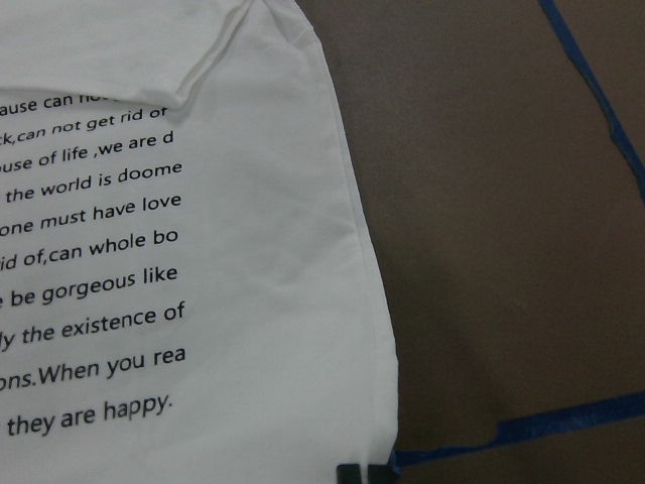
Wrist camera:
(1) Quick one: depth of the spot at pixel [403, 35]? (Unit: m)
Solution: Approx. 0.316 m
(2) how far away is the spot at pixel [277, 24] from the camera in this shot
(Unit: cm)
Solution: Approx. 31.8 cm
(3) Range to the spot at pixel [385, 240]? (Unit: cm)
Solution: Approx. 25.9 cm
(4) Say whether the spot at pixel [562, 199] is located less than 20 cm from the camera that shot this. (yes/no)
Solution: No
